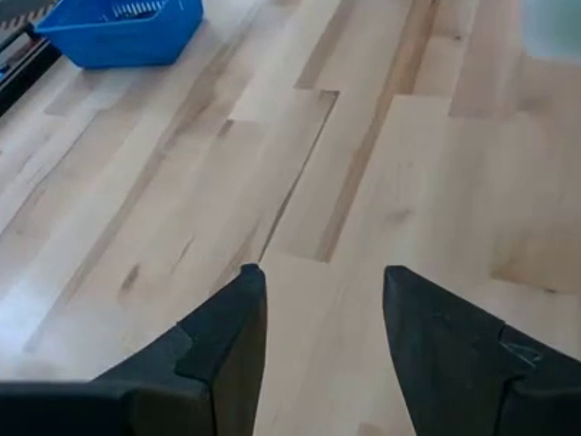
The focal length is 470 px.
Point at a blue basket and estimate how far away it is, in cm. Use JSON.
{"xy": [105, 35], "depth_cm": 44.6}
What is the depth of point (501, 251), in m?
0.258
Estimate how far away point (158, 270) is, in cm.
31.1
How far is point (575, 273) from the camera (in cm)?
23.9
